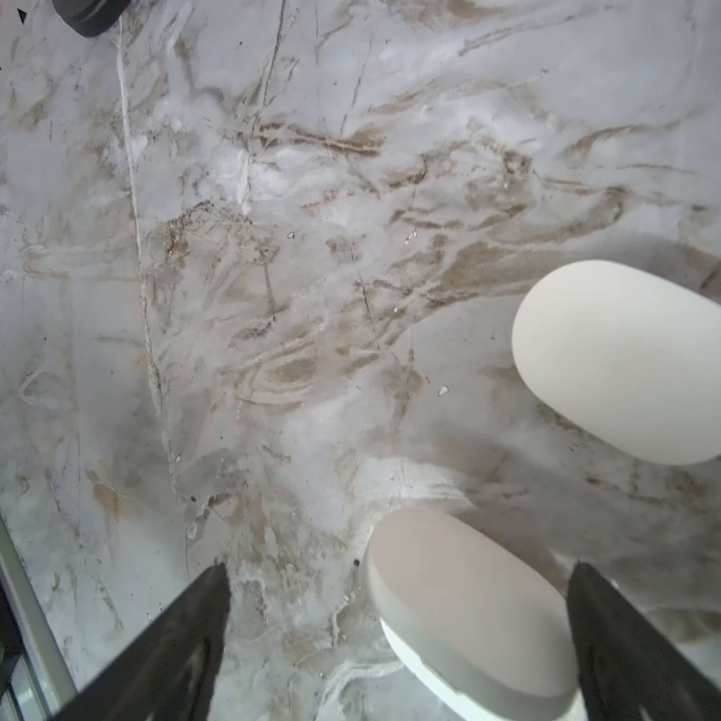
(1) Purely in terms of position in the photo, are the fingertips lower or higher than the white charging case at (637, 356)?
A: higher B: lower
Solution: B
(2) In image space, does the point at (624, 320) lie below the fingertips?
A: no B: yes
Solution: A
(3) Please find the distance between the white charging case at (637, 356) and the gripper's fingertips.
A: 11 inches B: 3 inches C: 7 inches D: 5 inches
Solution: B
